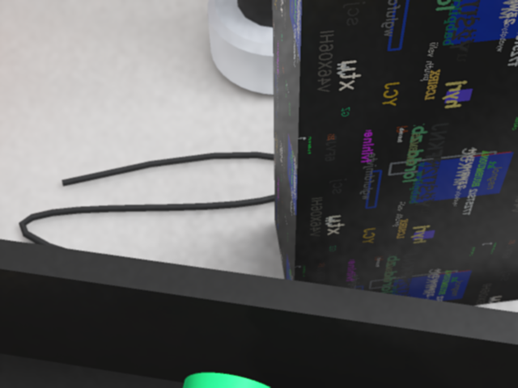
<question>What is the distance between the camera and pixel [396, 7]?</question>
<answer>roughly 21.3 cm</answer>
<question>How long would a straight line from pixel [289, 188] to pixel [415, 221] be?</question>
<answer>roughly 4.6 cm</answer>
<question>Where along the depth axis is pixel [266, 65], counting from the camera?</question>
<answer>roughly 40.9 cm</answer>
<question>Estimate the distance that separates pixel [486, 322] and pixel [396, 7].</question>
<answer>roughly 11.0 cm</answer>
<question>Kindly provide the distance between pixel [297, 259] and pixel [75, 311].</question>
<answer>roughly 8.3 cm</answer>
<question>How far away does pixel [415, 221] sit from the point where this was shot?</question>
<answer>roughly 29.4 cm</answer>
